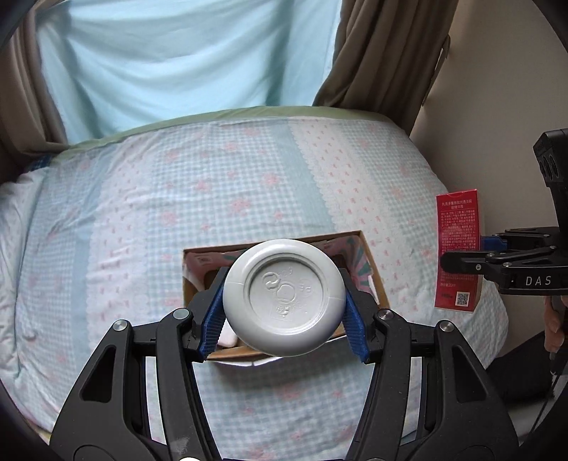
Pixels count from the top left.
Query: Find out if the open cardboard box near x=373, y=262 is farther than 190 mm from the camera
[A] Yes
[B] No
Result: A
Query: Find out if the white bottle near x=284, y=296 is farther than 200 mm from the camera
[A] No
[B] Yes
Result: A
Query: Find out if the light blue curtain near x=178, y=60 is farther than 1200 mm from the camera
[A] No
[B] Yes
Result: A
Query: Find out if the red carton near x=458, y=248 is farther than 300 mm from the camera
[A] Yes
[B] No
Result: B
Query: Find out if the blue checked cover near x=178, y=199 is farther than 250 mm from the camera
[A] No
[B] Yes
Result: B
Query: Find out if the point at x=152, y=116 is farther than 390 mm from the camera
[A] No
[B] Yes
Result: B
